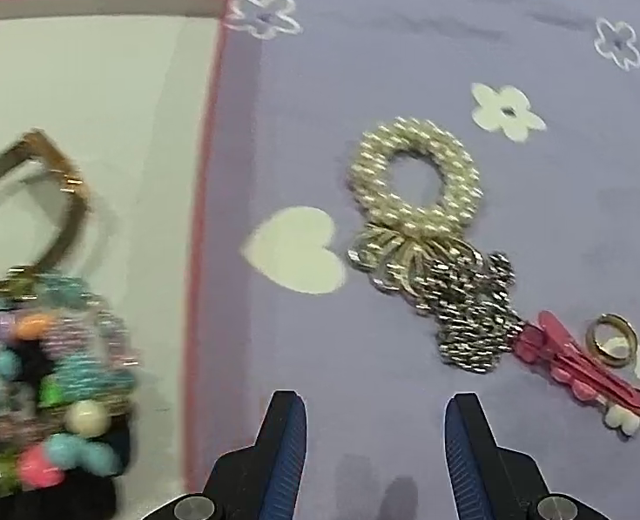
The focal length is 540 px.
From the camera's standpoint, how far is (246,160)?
217 mm

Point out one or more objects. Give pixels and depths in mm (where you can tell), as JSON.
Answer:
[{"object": "red tray", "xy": [138, 121], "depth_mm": 222}, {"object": "watch", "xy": [16, 205], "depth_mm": 189}, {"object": "beaded bracelet", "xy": [34, 397]}]

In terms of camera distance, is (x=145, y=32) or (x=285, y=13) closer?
(x=145, y=32)

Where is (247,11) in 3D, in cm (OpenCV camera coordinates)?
(-4.3, -13.8, 27.7)

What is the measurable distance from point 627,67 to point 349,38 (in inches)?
7.95

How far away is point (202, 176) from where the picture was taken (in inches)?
8.07

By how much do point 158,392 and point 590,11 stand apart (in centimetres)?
36.6

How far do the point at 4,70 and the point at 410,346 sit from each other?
233 millimetres

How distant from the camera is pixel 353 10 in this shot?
28.4 cm

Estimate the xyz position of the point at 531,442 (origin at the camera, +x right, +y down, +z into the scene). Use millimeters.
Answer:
(72, 63, 167)

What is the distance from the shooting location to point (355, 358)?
17.7 centimetres

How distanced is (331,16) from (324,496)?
0.803 ft

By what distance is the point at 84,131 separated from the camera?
0.703ft

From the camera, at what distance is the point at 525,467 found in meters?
0.086

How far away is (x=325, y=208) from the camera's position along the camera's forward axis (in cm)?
21.0

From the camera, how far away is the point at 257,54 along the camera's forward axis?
25.8 centimetres

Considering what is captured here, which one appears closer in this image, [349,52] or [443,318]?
[443,318]

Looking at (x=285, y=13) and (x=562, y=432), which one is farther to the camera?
(x=285, y=13)
